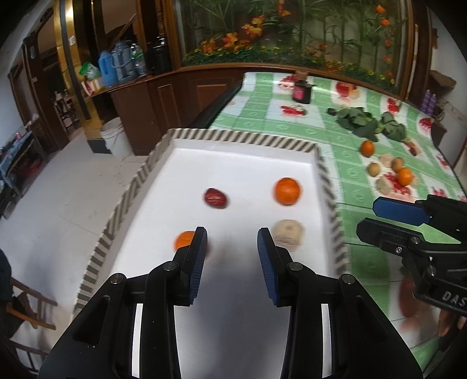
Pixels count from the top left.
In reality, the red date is 0.8 inches wide.
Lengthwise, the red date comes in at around 1.2 inches.
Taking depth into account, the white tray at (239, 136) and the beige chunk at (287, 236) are 6.3 inches apart.
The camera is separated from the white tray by 10.0 inches.
